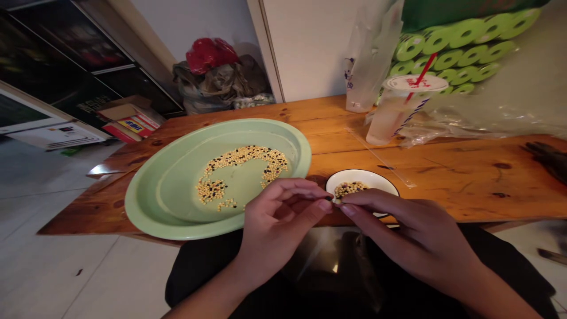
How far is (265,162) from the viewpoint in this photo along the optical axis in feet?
1.238

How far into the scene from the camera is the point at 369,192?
0.389 feet

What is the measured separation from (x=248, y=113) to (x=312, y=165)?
1.523 feet

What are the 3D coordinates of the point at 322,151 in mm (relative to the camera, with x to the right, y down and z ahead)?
(97, -36, 382)

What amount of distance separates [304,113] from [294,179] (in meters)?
0.486

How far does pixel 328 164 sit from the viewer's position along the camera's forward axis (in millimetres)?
344

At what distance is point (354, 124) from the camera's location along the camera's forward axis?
447mm

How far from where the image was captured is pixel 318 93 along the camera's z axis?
621 mm

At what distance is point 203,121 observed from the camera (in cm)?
62.9

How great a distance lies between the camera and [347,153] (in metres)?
0.359

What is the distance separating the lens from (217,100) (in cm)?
113.6

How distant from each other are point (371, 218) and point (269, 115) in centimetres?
57.3

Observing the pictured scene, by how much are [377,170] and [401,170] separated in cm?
4.8

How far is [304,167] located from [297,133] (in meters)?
0.114

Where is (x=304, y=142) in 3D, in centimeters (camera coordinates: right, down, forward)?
(3.2, -4.9, 26.7)

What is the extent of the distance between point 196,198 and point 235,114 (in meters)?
0.497

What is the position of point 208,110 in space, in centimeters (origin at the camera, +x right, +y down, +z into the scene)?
(-77.8, -66.0, 138.1)

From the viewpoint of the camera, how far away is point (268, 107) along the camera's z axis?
2.080 ft
